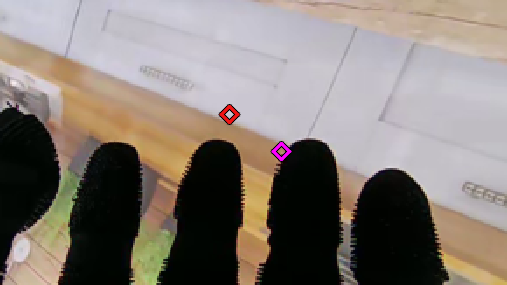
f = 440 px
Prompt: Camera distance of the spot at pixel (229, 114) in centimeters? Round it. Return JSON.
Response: {"value_cm": 46}

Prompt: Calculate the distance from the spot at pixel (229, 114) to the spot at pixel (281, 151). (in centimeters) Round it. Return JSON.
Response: {"value_cm": 7}

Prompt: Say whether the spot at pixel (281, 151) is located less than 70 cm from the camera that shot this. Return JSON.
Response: {"value": true}

